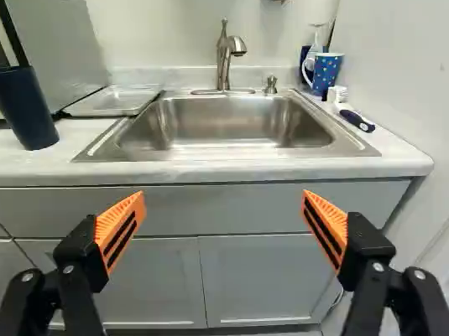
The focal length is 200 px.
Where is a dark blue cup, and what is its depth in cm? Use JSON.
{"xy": [21, 107], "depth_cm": 40.1}
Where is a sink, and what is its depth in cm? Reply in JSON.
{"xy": [137, 131], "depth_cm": 58.7}
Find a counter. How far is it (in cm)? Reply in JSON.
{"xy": [7, 162], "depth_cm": 41.6}
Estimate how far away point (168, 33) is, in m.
0.807
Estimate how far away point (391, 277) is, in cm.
10.4
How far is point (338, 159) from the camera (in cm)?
40.4
